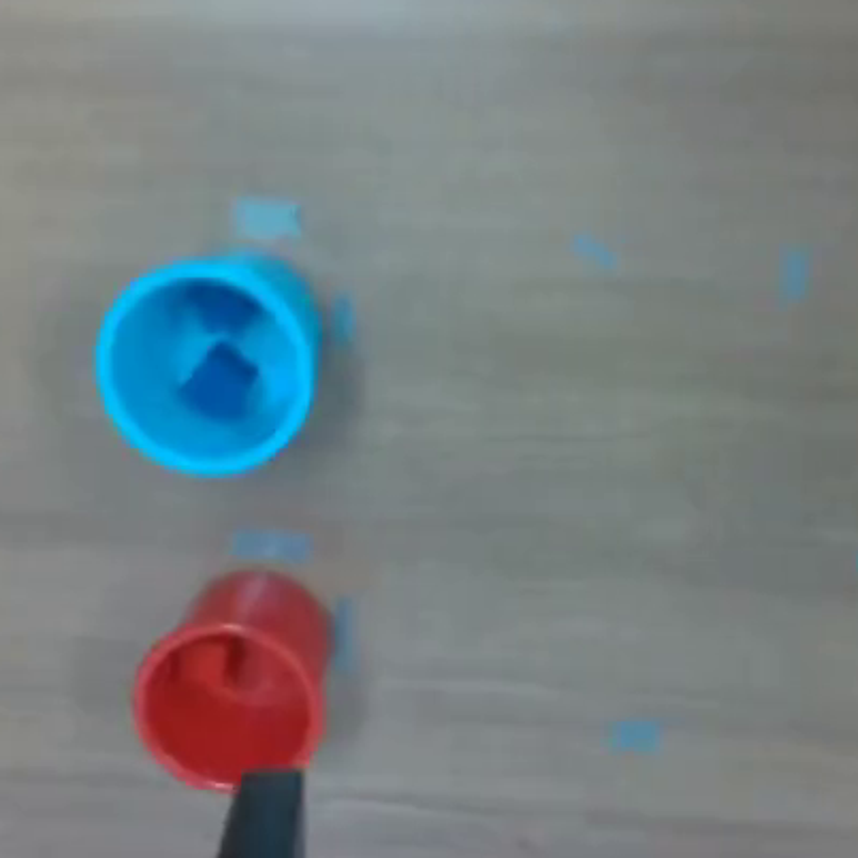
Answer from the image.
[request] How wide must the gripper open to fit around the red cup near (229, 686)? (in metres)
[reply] 0.09
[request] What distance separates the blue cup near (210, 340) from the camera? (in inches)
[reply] 26
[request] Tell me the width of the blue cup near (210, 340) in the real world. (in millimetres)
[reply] 102
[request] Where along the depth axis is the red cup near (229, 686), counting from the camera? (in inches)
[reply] 28
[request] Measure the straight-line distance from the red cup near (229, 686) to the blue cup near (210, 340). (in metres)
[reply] 0.20
